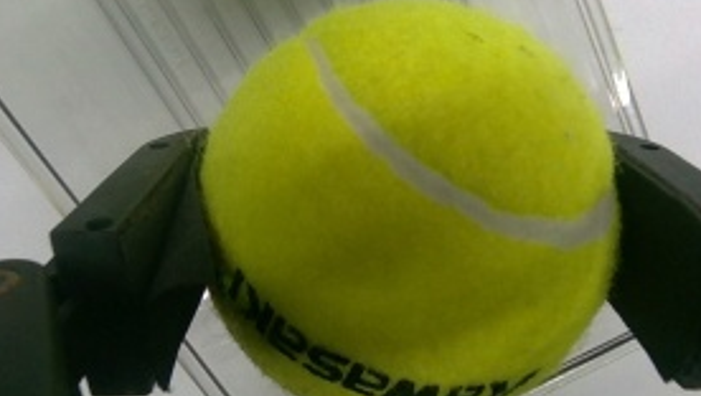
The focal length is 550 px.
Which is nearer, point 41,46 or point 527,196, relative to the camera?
point 527,196

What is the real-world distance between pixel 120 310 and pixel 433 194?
1.77 inches

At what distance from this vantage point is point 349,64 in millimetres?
81

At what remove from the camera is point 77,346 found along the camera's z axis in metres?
0.08

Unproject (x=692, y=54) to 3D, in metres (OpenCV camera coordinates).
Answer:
(0.108, -0.045, 0.169)

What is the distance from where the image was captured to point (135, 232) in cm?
7.5

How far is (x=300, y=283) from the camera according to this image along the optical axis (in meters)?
0.08

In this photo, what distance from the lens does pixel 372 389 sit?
0.251ft

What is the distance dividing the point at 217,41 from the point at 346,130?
0.10m

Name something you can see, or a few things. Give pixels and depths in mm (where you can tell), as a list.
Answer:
- yellow tennis ball (402, 211): 74 mm
- clear plastic tray (87, 59)

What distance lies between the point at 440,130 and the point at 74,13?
12.4 centimetres

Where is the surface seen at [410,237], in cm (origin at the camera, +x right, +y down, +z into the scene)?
(0.8, 0.5, 7.4)

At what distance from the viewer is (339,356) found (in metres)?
0.08

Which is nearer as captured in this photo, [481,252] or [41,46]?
[481,252]

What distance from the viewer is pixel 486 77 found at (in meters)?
0.08

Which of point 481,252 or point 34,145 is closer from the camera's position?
point 481,252

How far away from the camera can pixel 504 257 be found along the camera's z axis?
7.4 cm

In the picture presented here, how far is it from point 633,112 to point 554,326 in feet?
0.40
